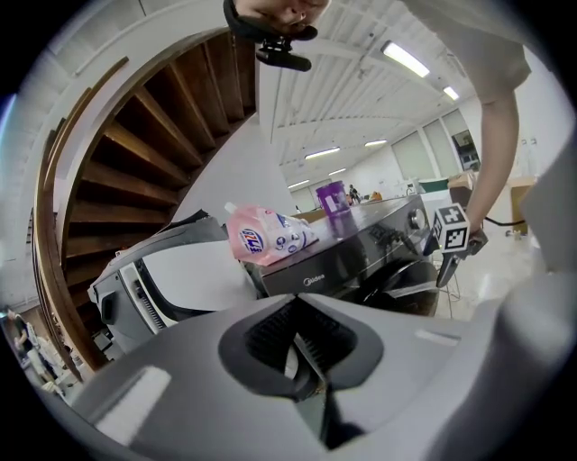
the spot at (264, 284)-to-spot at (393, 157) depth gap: 4.01 metres.
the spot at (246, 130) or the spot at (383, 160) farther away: The spot at (383, 160).
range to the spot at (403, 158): 4.12 metres.
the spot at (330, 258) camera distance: 0.28 metres.
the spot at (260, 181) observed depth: 1.66 metres.
